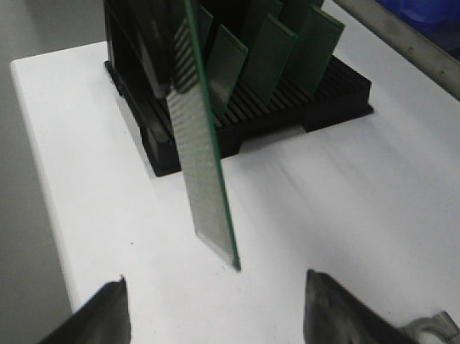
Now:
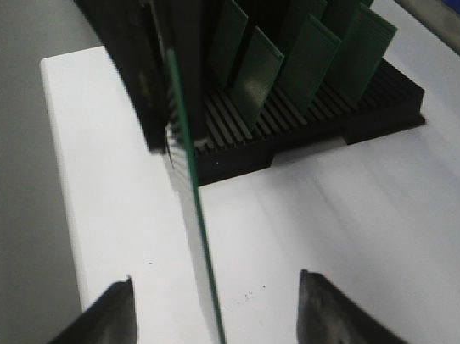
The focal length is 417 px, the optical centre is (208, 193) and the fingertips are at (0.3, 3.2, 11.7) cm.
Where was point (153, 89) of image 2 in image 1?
[162, 33]
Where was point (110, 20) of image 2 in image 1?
out of view
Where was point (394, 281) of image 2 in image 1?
[354, 248]
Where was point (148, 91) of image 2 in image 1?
[158, 35]
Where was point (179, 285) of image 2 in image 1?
[161, 261]
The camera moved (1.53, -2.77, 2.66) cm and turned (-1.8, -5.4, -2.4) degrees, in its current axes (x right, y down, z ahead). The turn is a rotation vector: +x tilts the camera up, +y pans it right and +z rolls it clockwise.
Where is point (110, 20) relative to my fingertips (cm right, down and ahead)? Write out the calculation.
Same point in image 1: out of view, so can't triangulate
Depth by eye: about 10.8 cm
Right of the camera = (x - centre x) * depth / focal length = (110 - 208) * 10.8 / 417 = -2.5 cm
Down from the camera = (y - centre y) * depth / focal length = (20 - 193) * 10.8 / 417 = -4.5 cm
Offset = (right, down, depth) - fingertips = (-2.5, -4.5, 10.8) - (0.3, 3.2, 11.7) = (-2.8, -7.7, -0.9) cm
Between the fingers? no
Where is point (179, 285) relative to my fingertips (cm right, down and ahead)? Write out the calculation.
Same point in image 1: (161, 261)
Lens distortion: small
With the camera's turn undone = (161, 261) rotated by (1.8, 5.4, 2.4) degrees = (198, 246)
Shift in y = 246 - 285 = -39 px
Pixels from centre = 246 - 193 = 53 px
Depth = (focal length * move down - pixels from centre * move ahead) / shift = (417 * (-2.77) - 53 * 2.66) / (-39) = (-1155.09 - 140.98) / (-39) = -1296.07 / (-39) = 33.2 cm
Right of the camera = (x - centre x) * depth / focal length = (179 - 208) * 33.2 / 417 = -2.3 cm
Down from the camera = (y - centre y) * depth / focal length = (285 - 193) * 33.2 / 417 = 7.3 cm
Offset = (right, down, depth) - fingertips = (-2.3, 7.3, 33.2) - (0.3, 3.2, 11.7) = (-2.6, 4.1, 21.5) cm
Between the fingers? no
